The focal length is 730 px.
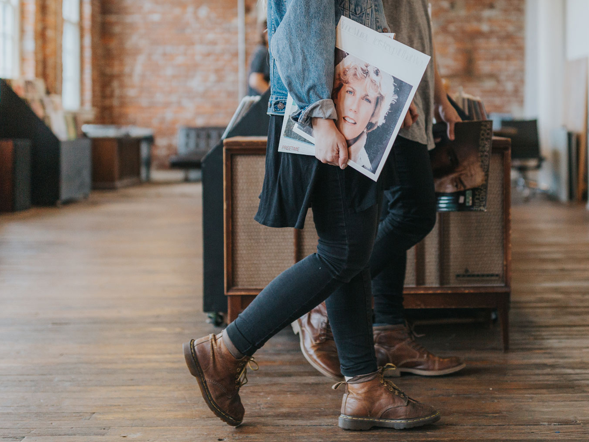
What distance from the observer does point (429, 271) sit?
254 cm

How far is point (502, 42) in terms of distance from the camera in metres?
12.0

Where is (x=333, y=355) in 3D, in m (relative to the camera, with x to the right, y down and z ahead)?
(0.12, 0.41, 2.25)

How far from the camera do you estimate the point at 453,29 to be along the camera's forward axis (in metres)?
12.0

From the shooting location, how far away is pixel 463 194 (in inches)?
91.5

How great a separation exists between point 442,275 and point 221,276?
32.2 inches

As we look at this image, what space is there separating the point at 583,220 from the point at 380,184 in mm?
5148

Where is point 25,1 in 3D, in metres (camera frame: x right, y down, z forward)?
(-3.33, -2.72, 8.92)

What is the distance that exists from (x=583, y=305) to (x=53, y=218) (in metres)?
4.75

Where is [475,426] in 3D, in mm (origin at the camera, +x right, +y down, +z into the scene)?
(452, 514, 1852)

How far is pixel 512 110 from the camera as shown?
12084 mm

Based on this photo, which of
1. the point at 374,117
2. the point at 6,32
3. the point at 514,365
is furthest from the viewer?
the point at 6,32

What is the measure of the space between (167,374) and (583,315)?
175 cm

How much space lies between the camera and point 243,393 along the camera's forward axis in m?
2.14

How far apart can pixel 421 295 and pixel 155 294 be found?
1.46 meters

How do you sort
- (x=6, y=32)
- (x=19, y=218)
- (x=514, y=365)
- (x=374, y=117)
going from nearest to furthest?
(x=374, y=117), (x=514, y=365), (x=19, y=218), (x=6, y=32)

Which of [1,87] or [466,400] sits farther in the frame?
[1,87]

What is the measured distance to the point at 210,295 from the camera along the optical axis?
2790mm

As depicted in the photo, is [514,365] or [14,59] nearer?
[514,365]

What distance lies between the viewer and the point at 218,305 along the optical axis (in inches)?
110

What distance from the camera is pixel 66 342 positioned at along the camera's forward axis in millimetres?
2675

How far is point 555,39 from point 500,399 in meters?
8.26

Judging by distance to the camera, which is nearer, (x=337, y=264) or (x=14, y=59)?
(x=337, y=264)
